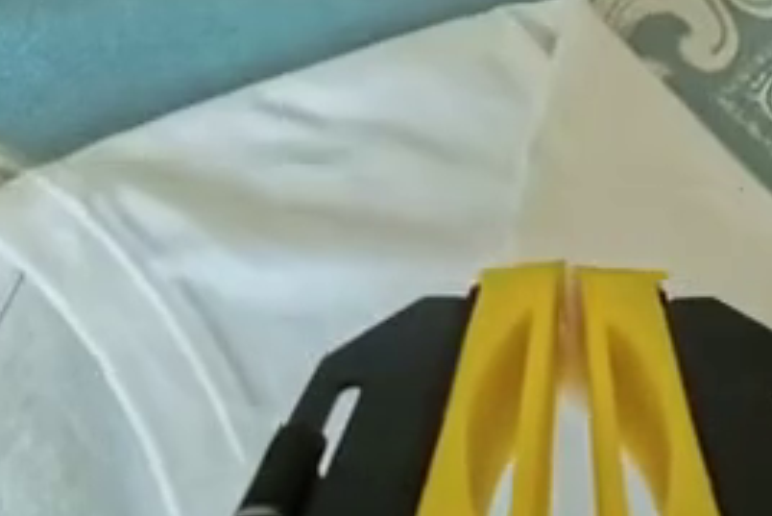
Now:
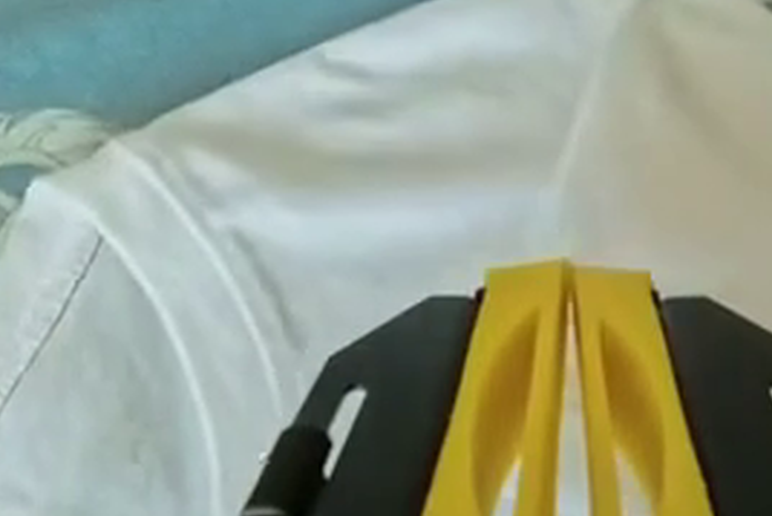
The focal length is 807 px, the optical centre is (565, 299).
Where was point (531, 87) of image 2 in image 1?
[467, 146]
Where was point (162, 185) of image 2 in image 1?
[96, 225]
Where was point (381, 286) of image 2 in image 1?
[340, 343]
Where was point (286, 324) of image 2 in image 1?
[243, 383]
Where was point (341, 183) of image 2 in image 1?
[290, 233]
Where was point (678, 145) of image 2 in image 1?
[602, 211]
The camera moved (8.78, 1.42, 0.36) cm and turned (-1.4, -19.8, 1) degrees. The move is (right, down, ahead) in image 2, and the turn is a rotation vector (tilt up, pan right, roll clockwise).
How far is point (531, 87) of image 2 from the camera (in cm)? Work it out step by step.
Same point in image 1: (467, 146)
Lens distortion: small
Corrected for the turn = (467, 146) rotated by (1.4, 19.8, -1) degrees = (747, 122)
Shift in x = 747 - 531 = 216 px
Pixels from centre = 747 - 565 = 182 px
Depth = (focal length · move right - pixels from centre · move ahead) / shift = (807 · 8.78 - 182 · 0.36) / 216 = (7085.46 - 65.52) / 216 = 7019.94 / 216 = 32.5 cm
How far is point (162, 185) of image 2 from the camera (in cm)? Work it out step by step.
Same point in image 1: (96, 225)
Lens distortion: too large to triangulate
Depth by eye ≈ 28.8 cm
